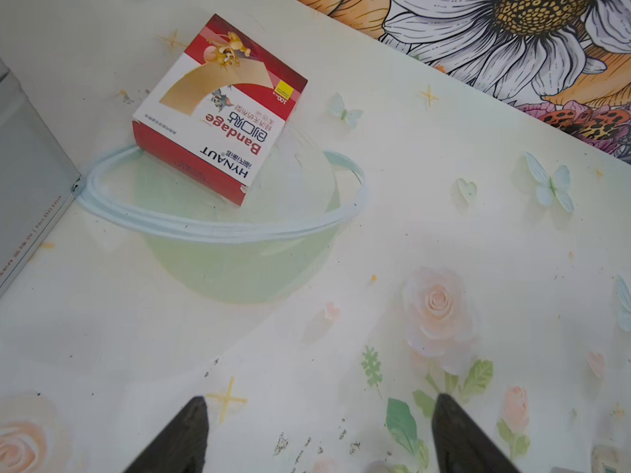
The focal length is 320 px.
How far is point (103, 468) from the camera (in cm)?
22.6
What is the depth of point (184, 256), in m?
0.28
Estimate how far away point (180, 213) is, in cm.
28.7
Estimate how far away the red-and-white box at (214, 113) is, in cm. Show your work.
Real span ≈ 13.6 cm
Edge pixels: (180, 170), (256, 44)
Apparent span = √((256 − 180)² + (170 − 44)²) = 147 px
Distance = focal length × real span / apparent span = 320 × 13.6 / 147 = 29.6 cm
